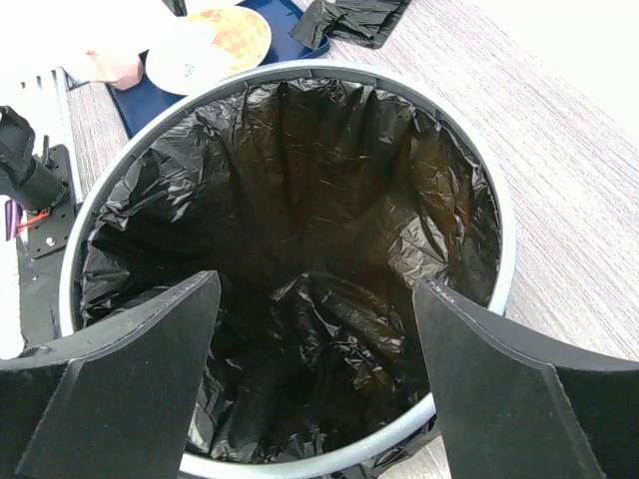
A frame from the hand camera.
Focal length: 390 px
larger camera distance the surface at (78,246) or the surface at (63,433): The surface at (78,246).
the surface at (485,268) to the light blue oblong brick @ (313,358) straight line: Not found.
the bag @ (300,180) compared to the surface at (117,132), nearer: The bag @ (300,180).
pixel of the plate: (205,45)
